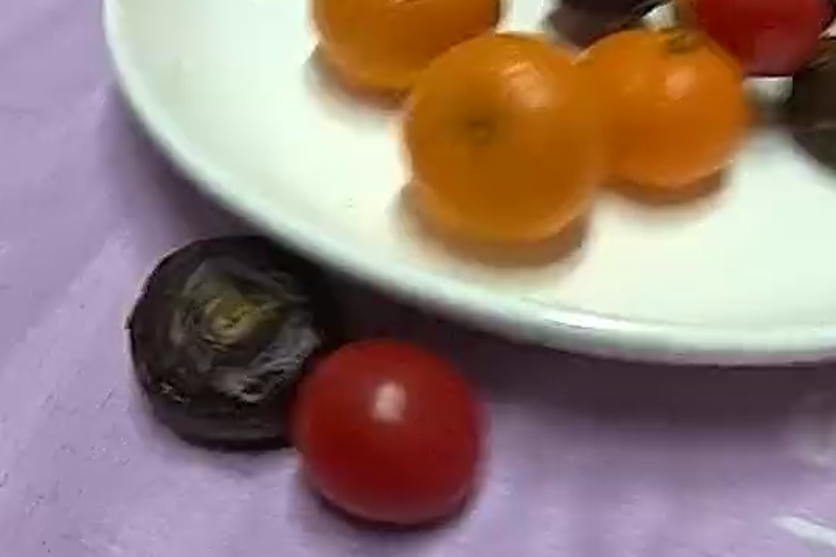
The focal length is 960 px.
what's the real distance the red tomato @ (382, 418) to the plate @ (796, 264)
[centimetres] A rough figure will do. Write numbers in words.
Ten centimetres
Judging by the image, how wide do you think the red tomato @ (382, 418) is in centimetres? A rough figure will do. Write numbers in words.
Three centimetres
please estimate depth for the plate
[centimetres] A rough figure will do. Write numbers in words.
Nineteen centimetres
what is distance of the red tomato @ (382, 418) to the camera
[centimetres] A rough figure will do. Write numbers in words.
Fifteen centimetres
